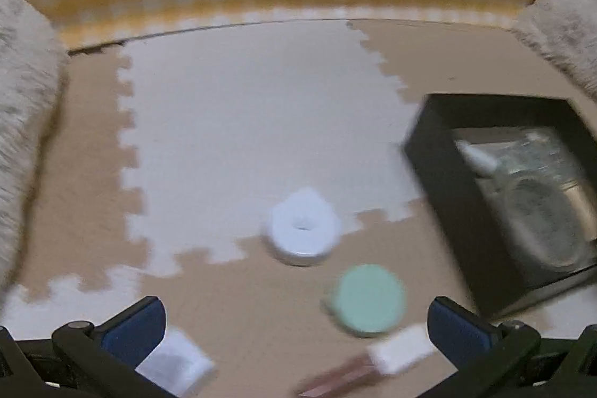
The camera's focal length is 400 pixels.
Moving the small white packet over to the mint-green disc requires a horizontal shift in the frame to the right.
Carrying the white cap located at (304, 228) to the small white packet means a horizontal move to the left in the frame.
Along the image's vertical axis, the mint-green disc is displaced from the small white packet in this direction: up.
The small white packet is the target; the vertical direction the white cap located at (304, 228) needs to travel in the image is down.
